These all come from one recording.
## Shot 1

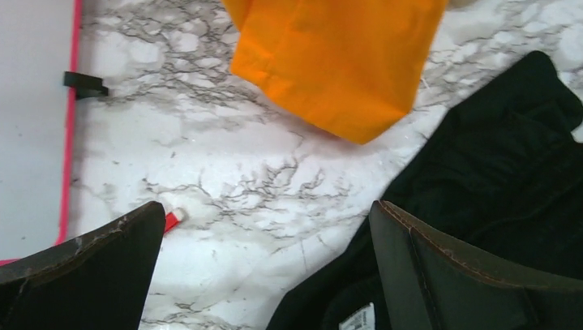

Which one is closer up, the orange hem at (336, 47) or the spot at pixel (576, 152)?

The orange hem at (336, 47).

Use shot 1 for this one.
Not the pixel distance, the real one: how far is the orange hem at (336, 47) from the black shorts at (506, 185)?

7.3 in.

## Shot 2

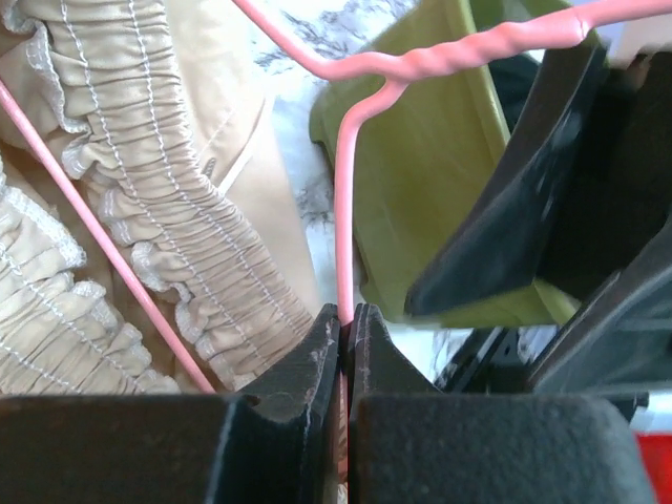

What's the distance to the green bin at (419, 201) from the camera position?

12.3 in.

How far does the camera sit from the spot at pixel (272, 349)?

7.4 in.

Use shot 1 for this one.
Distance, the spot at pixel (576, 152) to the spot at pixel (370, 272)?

7.2 in.

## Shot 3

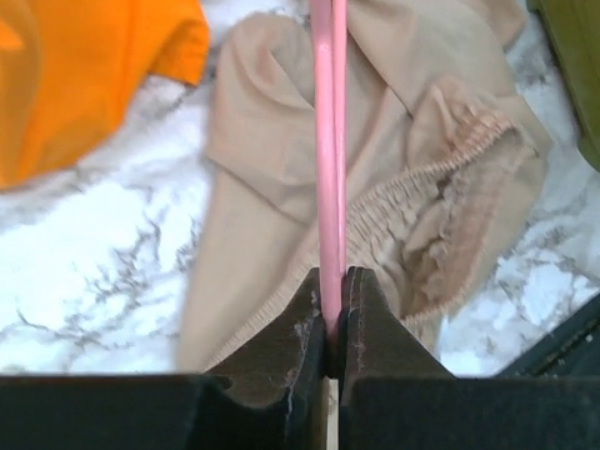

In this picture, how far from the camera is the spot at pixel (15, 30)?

8.2 in.

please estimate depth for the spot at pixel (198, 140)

15.4 in.

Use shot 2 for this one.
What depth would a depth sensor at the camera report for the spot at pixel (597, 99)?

6.5 in.

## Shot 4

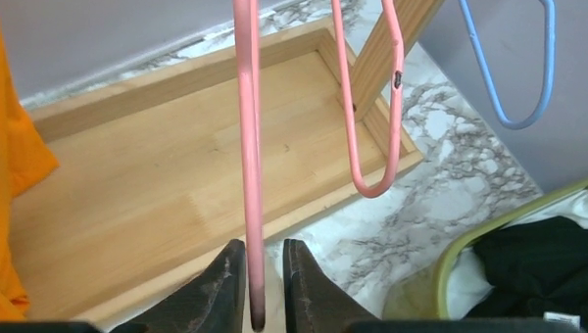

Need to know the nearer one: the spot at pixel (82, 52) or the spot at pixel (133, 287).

The spot at pixel (133, 287).

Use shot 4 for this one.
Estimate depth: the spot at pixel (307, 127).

22.4 in.

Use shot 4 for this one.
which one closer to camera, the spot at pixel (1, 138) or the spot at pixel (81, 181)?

The spot at pixel (1, 138).

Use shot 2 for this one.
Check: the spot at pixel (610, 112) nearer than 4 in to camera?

No.

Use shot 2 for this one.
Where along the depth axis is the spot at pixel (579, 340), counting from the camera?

4.6 in.

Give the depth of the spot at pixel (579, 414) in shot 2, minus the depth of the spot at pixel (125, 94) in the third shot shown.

-12.9 in.

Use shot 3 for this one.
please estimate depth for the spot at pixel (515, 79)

17.9 in.

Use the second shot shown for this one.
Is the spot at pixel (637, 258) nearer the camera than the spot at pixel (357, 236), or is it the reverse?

The spot at pixel (637, 258).

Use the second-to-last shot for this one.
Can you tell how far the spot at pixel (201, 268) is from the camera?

14.6 in.

